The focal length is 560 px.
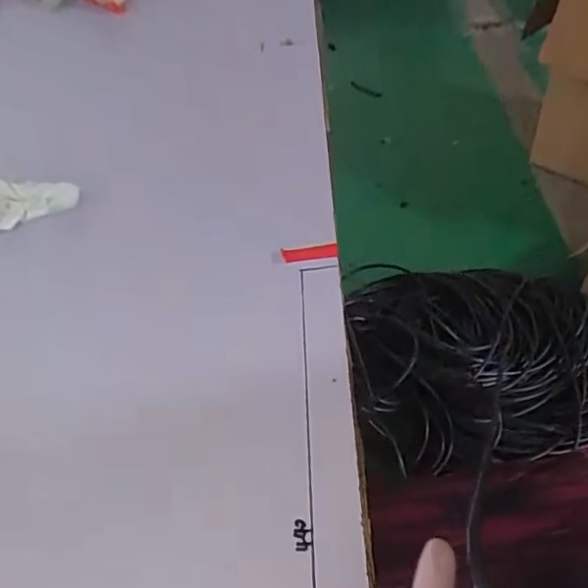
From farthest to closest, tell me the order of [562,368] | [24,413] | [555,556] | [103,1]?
[562,368] → [103,1] → [24,413] → [555,556]

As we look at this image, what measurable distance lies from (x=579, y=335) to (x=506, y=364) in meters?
0.195

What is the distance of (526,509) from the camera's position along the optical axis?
35.8 centimetres

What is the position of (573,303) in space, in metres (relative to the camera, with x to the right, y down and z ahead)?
(0.655, 0.024, 1.238)

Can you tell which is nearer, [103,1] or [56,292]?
[56,292]

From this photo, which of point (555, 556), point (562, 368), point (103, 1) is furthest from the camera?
point (562, 368)

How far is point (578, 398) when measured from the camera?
1.027m

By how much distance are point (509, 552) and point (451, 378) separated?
0.714m

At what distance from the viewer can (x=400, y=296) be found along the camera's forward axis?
127.7 cm

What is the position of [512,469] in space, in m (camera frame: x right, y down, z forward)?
(0.164, 0.131, 0.386)

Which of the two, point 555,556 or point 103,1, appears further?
point 103,1

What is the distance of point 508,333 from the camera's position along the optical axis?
1110 millimetres

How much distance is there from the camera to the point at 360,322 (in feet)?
3.771

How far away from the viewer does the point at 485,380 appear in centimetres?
104.6

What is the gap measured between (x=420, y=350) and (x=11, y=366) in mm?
684

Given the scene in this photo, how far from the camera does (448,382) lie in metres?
1.027

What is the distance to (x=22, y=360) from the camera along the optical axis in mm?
625

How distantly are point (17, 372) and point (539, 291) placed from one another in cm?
103.3

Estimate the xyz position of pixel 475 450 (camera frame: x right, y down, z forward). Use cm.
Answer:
(33.6, 28.9, 96.8)

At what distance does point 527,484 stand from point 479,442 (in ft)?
2.126

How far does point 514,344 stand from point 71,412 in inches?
32.71

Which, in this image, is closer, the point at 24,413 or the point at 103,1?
the point at 24,413

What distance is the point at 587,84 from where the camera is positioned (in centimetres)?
144.2
